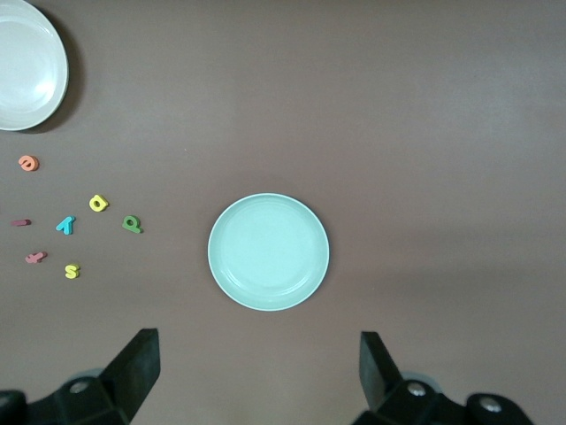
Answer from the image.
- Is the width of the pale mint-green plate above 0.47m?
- no
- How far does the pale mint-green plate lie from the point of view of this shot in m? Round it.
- approximately 0.58m
